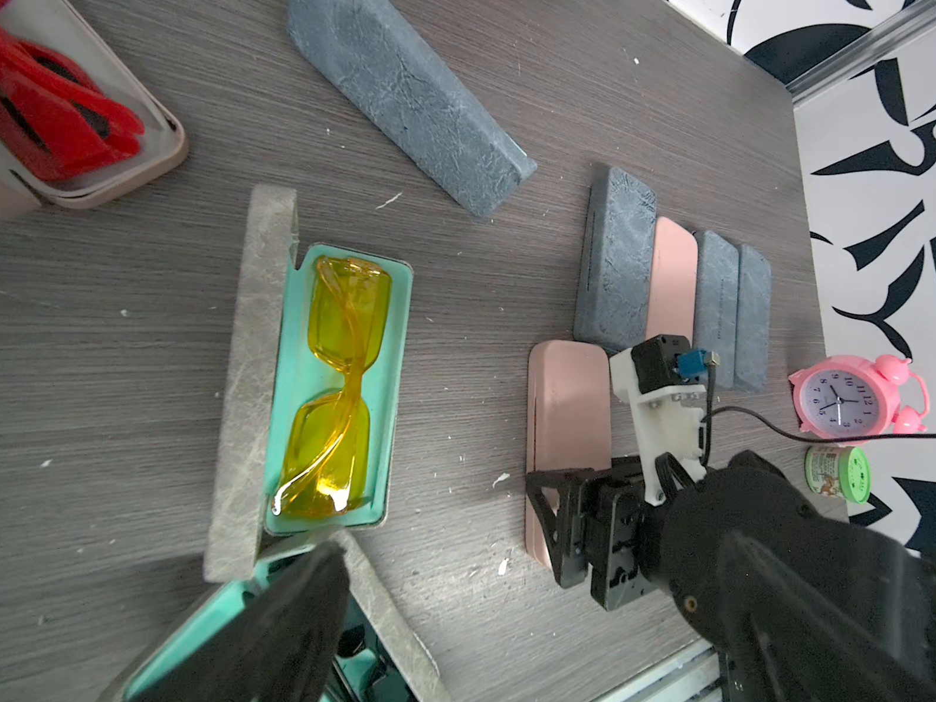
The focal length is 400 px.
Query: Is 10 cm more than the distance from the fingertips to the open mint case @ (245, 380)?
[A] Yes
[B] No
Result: B
